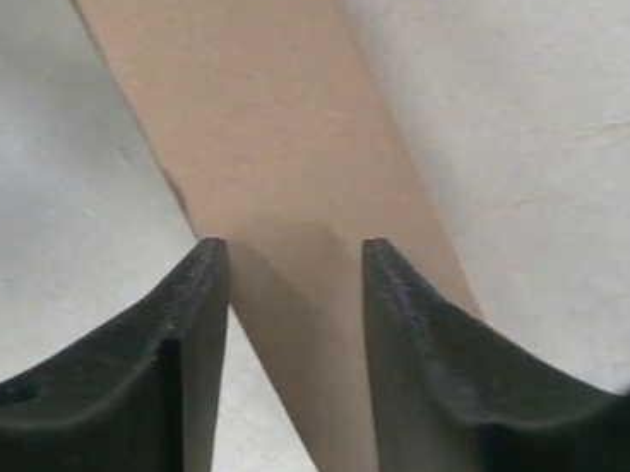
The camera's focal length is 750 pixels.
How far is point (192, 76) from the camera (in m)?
0.15
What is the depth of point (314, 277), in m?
0.16
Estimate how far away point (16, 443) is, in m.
0.04
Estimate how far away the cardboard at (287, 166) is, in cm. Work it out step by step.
True size: about 4.8 cm
Opposite edges: (186, 214), (392, 117)
Size in the image = sqrt((392 - 186)^2 + (214 - 117)^2) = 228 px
Distance = focal length * true size / size in the image = 750 * 4.8 / 228 = 15.8 cm
